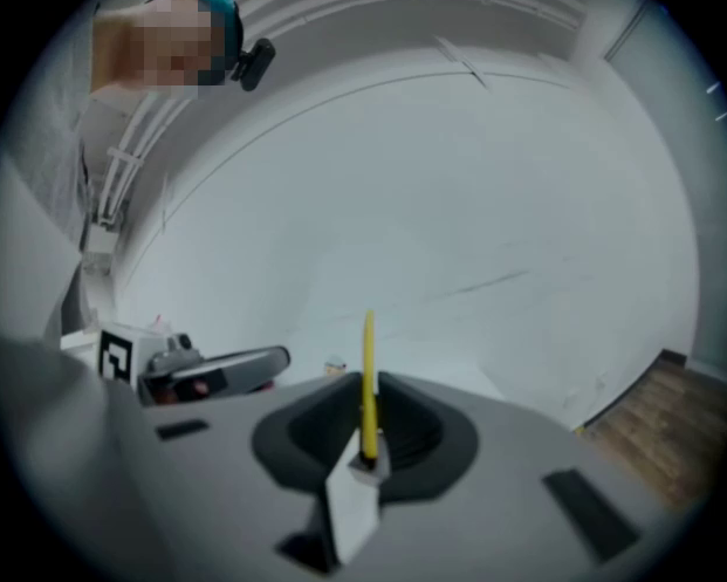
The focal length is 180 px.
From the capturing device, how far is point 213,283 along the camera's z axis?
812mm

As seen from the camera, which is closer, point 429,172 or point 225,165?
point 429,172

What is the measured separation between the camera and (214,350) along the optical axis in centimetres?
85.4

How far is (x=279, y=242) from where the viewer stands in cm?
69.9

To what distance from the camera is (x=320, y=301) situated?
67.7 centimetres

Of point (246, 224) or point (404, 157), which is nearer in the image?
point (404, 157)

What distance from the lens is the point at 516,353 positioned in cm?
50.2

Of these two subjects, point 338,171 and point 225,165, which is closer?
point 338,171

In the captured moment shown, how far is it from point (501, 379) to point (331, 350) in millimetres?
676

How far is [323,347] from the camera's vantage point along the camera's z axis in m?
0.69

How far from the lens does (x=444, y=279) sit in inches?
22.20

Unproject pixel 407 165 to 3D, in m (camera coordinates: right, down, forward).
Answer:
(0.167, -0.475, 0.568)

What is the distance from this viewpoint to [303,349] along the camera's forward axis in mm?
708

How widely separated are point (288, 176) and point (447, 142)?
691 millimetres

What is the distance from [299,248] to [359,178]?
37.0 cm

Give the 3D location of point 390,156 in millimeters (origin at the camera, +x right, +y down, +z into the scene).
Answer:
(103, -527, 579)

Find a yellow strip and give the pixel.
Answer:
[368, 342]

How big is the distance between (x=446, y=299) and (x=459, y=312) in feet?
0.21
